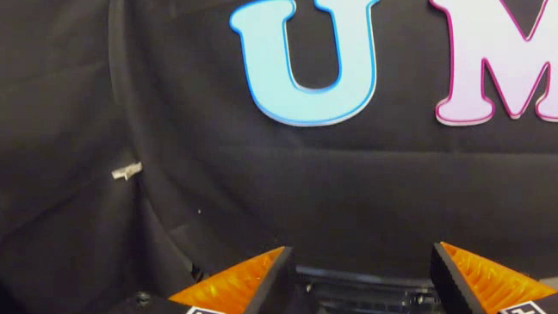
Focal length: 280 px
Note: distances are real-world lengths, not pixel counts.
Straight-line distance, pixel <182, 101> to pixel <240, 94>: twenty-one centimetres.
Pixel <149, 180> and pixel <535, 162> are one hundred fifteen centimetres apart.
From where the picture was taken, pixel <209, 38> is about sixty-three centimetres away.
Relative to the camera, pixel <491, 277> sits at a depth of eight centimetres.
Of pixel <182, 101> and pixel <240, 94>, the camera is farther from pixel <182, 101>.
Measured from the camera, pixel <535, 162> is thirty-nine centimetres away.
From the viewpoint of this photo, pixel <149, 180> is ninety-four centimetres away.
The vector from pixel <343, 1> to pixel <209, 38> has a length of thirty-five centimetres.
